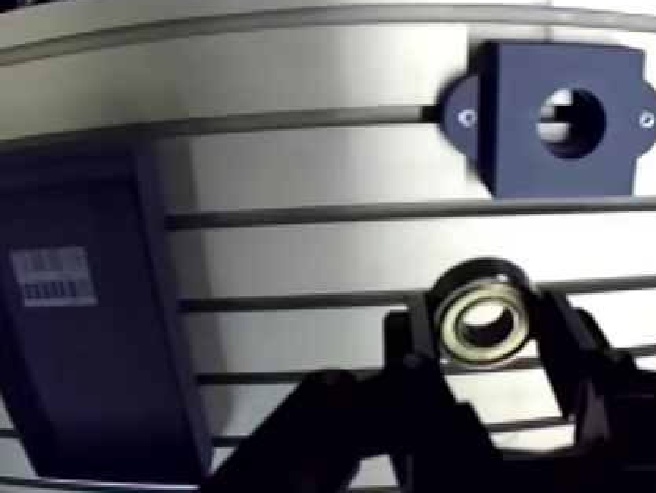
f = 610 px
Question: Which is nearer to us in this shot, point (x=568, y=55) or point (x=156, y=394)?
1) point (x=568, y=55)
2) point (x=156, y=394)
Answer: 1) point (x=568, y=55)

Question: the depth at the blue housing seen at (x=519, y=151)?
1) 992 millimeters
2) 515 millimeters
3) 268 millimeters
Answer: 3) 268 millimeters

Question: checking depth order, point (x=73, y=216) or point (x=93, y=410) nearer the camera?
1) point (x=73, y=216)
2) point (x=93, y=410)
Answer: 1) point (x=73, y=216)

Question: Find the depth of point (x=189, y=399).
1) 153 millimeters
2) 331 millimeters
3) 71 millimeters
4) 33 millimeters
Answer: 2) 331 millimeters

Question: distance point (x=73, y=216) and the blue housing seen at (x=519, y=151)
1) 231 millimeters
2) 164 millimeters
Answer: 1) 231 millimeters

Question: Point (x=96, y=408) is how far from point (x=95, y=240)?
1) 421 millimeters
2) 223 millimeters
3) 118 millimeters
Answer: 3) 118 millimeters

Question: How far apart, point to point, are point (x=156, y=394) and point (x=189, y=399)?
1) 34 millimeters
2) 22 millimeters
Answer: 1) 34 millimeters

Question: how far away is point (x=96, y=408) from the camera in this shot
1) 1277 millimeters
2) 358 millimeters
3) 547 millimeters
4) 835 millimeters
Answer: 2) 358 millimeters

